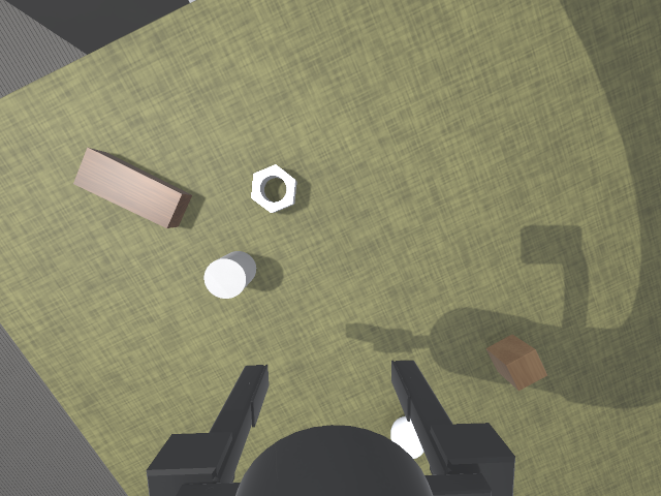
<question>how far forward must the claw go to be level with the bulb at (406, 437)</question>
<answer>7.2 cm</answer>
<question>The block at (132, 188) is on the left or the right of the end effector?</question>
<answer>left</answer>
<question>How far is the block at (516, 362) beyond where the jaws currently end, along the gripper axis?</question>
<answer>7.1 cm</answer>
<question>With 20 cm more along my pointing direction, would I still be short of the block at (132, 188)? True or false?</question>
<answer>false</answer>
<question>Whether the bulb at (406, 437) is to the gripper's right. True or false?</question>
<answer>true</answer>
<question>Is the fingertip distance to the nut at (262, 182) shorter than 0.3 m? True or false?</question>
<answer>true</answer>
